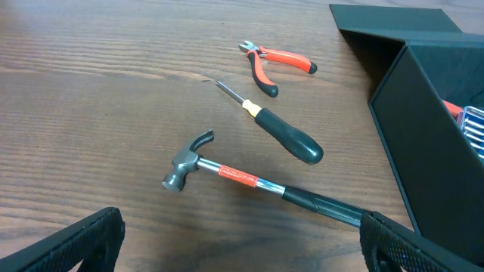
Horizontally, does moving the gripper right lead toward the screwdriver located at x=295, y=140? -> yep
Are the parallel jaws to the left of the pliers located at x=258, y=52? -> yep
